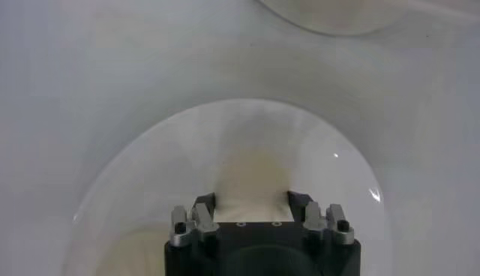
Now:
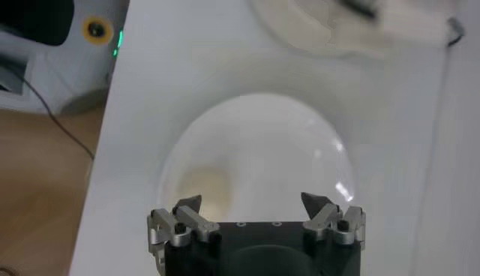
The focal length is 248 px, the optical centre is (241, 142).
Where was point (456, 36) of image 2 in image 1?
out of view
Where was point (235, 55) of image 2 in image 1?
[197, 35]
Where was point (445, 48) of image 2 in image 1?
out of view
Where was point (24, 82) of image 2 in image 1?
out of view
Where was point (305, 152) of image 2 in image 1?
[316, 188]
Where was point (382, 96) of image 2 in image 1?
[430, 92]
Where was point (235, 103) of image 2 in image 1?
[194, 116]
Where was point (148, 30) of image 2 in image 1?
out of view
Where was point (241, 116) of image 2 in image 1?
[206, 138]
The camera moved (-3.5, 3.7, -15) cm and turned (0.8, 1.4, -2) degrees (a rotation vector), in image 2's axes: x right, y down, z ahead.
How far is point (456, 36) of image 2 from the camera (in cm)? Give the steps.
Match in image 1: out of view, so can't triangulate
Estimated depth ≈ 49.7 cm
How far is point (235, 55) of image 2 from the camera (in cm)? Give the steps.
Match in image 1: (197, 35)
Lens distortion: small
With the camera's turn undone = (197, 35) rotated by (-0.8, -1.4, 2) degrees = (195, 37)
Shift in x = 195 − 235 = -40 px
Pixels from centre = 195 − 241 = -46 px
Depth = (focal length × move right − pixels from centre × move ahead) / shift = (248 × (-3.5) − (-46) × (-15)) / (-40) = (-868 − 690) / (-40) = -1558 / (-40) = 39.0 cm
